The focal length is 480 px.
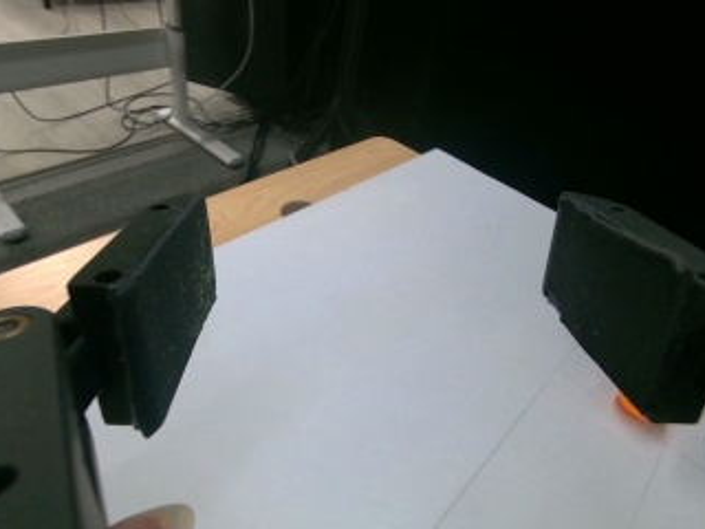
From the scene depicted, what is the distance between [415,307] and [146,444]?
0.806 feet

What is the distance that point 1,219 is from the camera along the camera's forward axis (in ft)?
4.447

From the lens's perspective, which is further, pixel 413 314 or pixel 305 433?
pixel 413 314

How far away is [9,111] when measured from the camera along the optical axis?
1926mm

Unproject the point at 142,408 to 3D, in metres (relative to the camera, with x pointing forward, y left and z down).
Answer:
(0.080, 0.035, 0.024)

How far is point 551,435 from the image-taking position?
0.358 m

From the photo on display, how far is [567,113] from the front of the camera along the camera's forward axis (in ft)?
3.954

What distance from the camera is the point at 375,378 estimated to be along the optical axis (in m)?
0.372

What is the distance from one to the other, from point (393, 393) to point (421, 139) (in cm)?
135.6

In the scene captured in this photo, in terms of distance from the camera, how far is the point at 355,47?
150.3cm

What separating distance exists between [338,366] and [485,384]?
4.74 inches

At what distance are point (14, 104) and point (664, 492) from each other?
245.4 centimetres

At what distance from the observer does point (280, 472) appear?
303 mm

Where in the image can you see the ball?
(631,406)

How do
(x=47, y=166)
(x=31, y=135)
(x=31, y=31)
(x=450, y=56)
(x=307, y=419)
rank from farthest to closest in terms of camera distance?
(x=31, y=31) → (x=31, y=135) → (x=47, y=166) → (x=450, y=56) → (x=307, y=419)

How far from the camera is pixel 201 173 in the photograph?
1.800 meters

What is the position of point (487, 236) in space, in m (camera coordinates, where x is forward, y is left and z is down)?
(0.551, -0.156, -0.032)

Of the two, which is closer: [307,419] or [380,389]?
[307,419]
